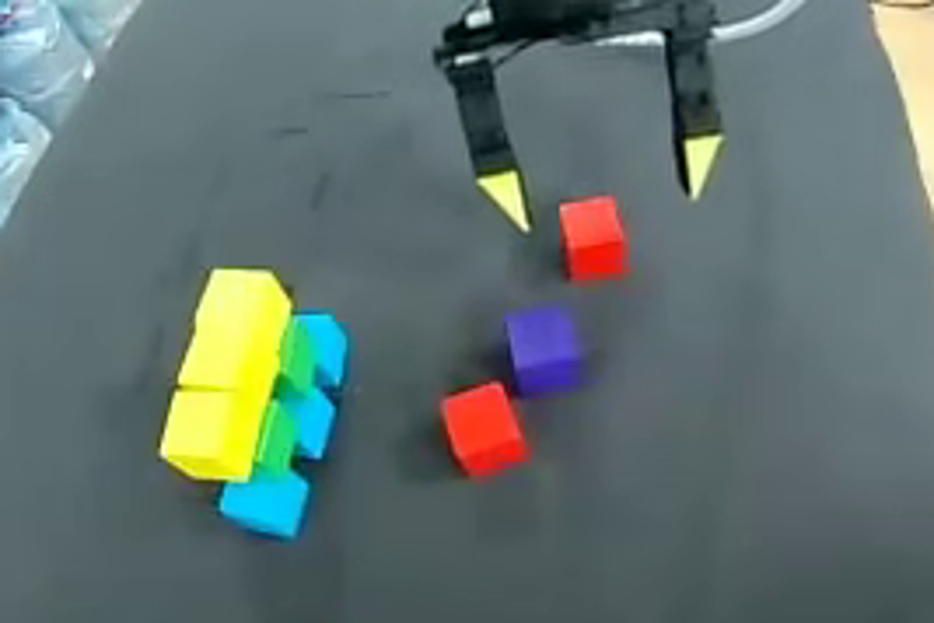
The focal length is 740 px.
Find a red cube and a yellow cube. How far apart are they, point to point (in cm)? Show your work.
Red cube: pixel (480, 414), depth ~ 33.8 cm
Yellow cube: pixel (208, 439), depth ~ 29.6 cm
Difference across the image ~ 11.6 cm
Depth difference = 33.8 - 29.6 = 4.2 cm
Distance = sqrt(difference across the image**2 + depth difference**2) = sqrt(11.6**2 + 4.2**2) = 12.3 cm
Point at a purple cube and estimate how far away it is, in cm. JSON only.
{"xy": [543, 334], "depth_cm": 34.9}
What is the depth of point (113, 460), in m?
0.41
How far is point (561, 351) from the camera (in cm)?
34.3
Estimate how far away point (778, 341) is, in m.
0.35
